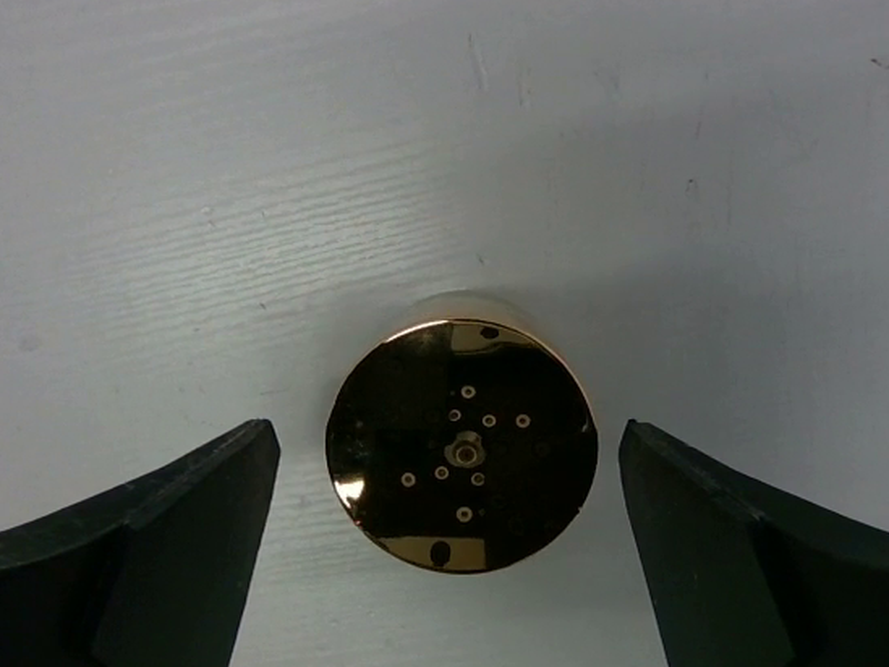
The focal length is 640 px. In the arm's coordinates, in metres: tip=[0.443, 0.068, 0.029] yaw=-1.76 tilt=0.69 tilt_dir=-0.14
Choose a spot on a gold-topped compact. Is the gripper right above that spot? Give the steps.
Gold-topped compact: pixel (462, 454)
Going straight down, the gripper lands at: (444, 434)
Offset right in the image: about 0.005 m
Offset up in the image: about 0.003 m
Image right, in the arm's axes = (cos(yaw), sin(yaw)) = (cos(-1.76), sin(-1.76)) = (-0.188, -0.982)
Image up, in the arm's axes = (-sin(yaw), cos(yaw)) = (0.982, -0.188)
Move = offset right * image right + offset up * image up = 0.005 * (-0.188, -0.982) + 0.003 * (0.982, -0.188) = (0.002, -0.005) m
New position = tip + move = (0.443, 0.068) + (0.002, -0.005) = (0.445, 0.063) m
Distance to move = sqrt(0.002^2 + (-0.005)^2) = 0.005 m
Lined up (within 0.02 m)? 0.005 < 0.02, so yes
